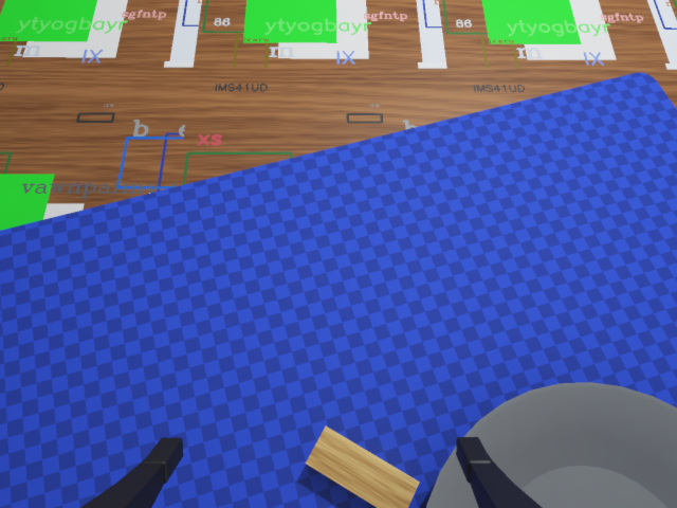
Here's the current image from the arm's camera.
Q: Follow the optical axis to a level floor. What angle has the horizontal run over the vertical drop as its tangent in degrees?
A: 23
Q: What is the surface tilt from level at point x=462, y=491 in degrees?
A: 29
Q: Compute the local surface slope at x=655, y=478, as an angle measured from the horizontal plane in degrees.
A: 23
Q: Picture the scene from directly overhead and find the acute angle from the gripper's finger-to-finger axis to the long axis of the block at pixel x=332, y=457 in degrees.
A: 29
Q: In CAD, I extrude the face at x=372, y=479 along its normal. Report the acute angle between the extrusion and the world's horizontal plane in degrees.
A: 90
